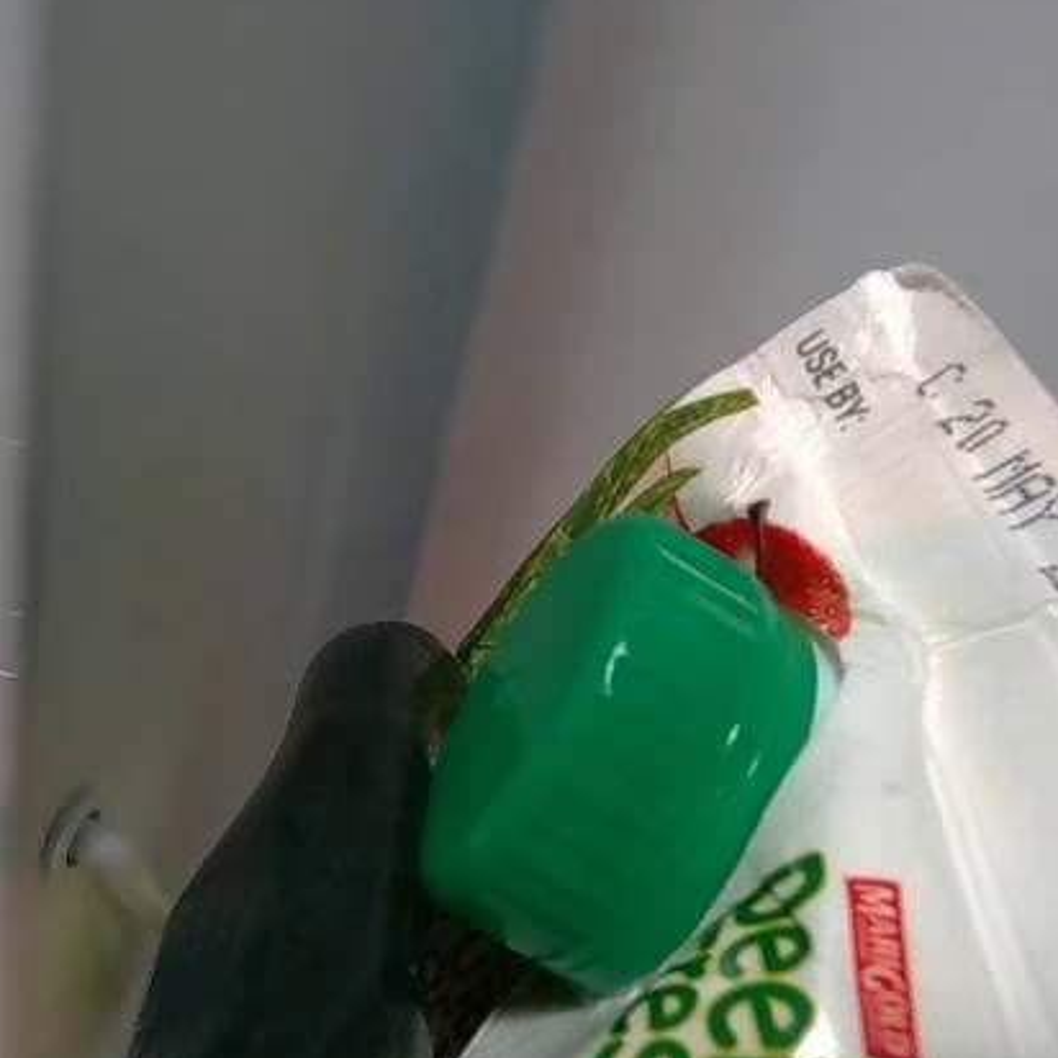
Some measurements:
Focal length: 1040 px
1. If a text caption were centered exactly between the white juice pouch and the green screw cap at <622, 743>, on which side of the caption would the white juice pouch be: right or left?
Right
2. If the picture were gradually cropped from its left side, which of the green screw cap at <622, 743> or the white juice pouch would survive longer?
The white juice pouch
